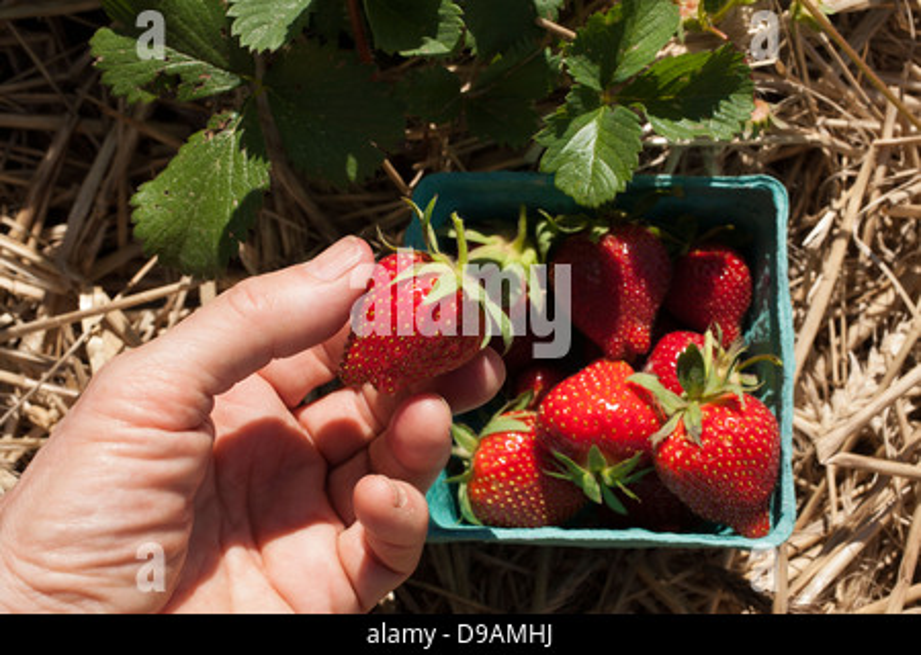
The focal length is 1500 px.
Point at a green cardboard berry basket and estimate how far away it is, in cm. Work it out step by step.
Location: (762, 324)
Endpoints: (635, 181), (664, 545)
Span in pixels = sqrt((664 - 635)**2 + (545 - 181)**2) = 365 px
True span ~ 12.6 cm
Distance = focal length * true span / span in pixels = 1500 * 12.6 / 365 = 51.8 cm
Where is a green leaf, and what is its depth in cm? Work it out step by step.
Location: (205, 197)
Endpoints: (164, 263), (254, 115)
Span in pixels = sqrt((254 - 164)**2 + (263 - 115)**2) = 173 px
True span ~ 5.8 cm
Distance = focal length * true span / span in pixels = 1500 * 5.8 / 173 = 50.3 cm
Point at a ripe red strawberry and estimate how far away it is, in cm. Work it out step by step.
Location: (717, 441)
Endpoints: (690, 348), (746, 535)
Span in pixels = sqrt((746 - 690)**2 + (535 - 348)**2) = 195 px
True span ~ 6.3 cm
Distance = focal length * true span / span in pixels = 1500 * 6.3 / 195 = 48.5 cm
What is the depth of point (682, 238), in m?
0.53
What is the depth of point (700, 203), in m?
0.52
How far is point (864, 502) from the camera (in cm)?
56.0
